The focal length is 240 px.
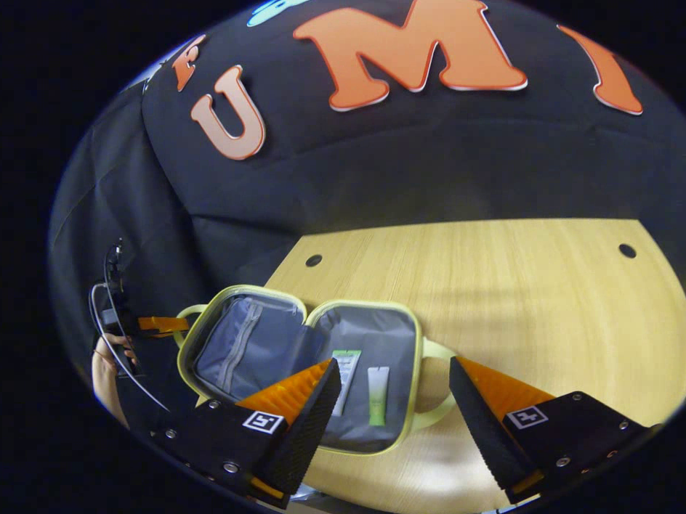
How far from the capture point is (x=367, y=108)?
1.208 ft

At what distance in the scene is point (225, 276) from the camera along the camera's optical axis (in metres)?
0.923

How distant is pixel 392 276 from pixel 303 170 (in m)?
0.371

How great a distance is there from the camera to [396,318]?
1.241ft

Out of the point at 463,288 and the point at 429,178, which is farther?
the point at 429,178

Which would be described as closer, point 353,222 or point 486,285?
point 486,285

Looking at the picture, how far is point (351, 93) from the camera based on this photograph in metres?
0.344

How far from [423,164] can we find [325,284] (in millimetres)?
406

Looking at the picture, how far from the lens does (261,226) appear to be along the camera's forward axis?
0.766 m

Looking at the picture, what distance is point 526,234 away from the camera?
436 millimetres

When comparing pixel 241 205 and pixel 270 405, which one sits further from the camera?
pixel 241 205

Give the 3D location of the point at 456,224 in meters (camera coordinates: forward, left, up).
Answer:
(0.570, -0.301, 0.102)

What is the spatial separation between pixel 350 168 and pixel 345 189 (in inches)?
2.91

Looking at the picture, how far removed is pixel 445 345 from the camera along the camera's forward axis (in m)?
0.344

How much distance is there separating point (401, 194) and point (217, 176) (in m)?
0.532

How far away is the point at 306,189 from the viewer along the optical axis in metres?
0.605

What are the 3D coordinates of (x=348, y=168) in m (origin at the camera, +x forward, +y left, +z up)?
(0.511, -0.005, 0.234)

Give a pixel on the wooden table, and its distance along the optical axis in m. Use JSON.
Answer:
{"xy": [538, 309], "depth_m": 0.299}
